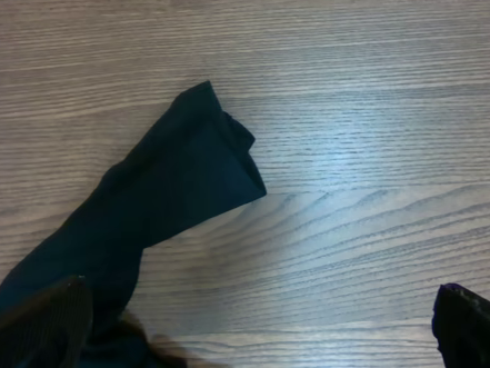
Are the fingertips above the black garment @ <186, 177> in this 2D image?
No.
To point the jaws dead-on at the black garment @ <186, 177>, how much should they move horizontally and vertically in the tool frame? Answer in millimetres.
It's 60 millimetres to the left and 56 millimetres down.
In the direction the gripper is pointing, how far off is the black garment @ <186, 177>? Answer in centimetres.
Looks like 17.6 centimetres.
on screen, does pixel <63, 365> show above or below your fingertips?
Pixel <63, 365> appears below the fingertips in the picture.
